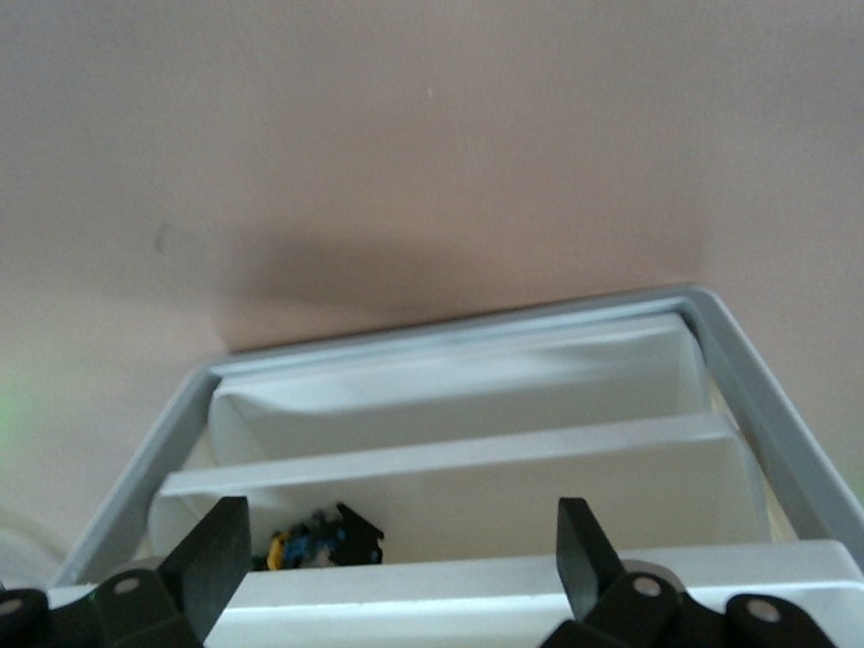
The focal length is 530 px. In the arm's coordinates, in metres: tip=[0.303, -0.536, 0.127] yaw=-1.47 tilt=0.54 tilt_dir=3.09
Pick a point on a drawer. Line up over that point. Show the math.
Drawer: at (459, 452)
Where the gripper would land: (437, 296)
Gap right in the picture ≈ 0.016 m
Gap up in the picture ≈ -0.023 m
Picture right, in the arm's axes = (cos(yaw), sin(yaw)) = (cos(-1.47), sin(-1.47)) = (0.101, -0.995)
Picture up, in the arm's axes = (-sin(yaw), cos(yaw)) = (0.995, 0.101)
Move = gap right × picture right + gap up × picture up = 0.016 × (0.101, -0.995) + (-0.023) × (0.995, 0.101) = (-0.021, -0.018) m
Target = tip + move = (0.303, -0.536) + (-0.021, -0.018) = (0.282, -0.554) m
Length of the move = √((-0.021)² + (-0.018)²) = 0.028 m
Lined up to begin with (within 0.02 m)? 0.028 ≥ 0.02, so no
